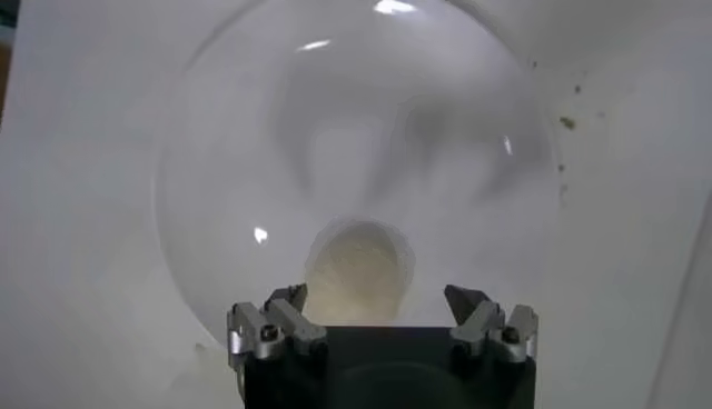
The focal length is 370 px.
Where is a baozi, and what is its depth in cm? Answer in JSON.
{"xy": [356, 270], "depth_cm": 31.1}
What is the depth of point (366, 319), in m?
0.310
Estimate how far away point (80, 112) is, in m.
0.289
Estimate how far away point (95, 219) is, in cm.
29.8
